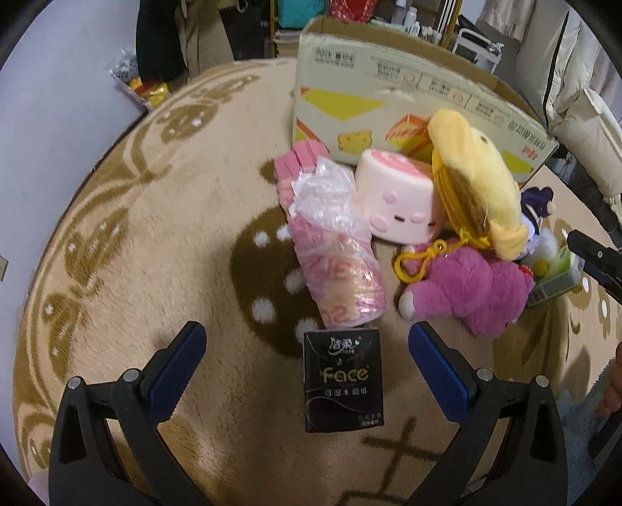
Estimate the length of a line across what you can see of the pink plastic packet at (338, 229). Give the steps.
Actual size ~ 5.0 cm
Edges: (294, 244), (366, 221)
Size in pixels = sqrt((366 - 294)**2 + (244 - 221)**2) = 76 px
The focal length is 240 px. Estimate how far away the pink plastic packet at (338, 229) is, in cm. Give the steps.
Depth = focal length * actual size / size in pixels = 240 * 5.0 / 76 = 15.8 cm
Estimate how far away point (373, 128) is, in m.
0.163
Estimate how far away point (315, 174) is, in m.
0.149
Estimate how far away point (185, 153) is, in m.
0.211
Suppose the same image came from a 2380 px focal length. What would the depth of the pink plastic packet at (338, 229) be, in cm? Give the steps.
Depth = focal length * actual size / size in pixels = 2380 * 5.0 / 76 = 156.6 cm
